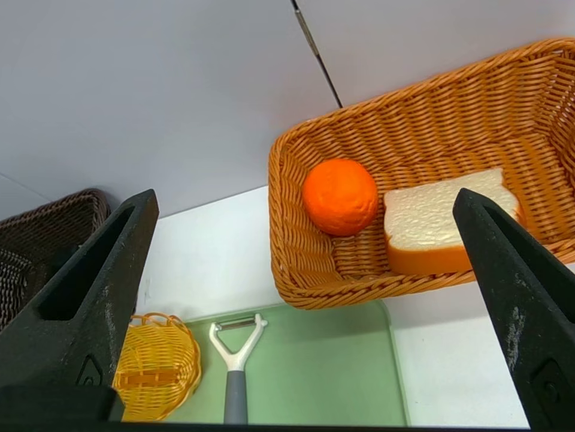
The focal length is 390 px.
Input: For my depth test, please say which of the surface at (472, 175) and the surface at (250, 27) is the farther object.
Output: The surface at (472, 175), I'd say.
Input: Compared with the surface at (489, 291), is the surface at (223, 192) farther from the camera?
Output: Yes
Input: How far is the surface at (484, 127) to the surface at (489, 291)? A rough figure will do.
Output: That's roughly 34cm.
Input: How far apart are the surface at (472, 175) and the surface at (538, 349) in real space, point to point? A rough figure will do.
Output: roughly 32cm
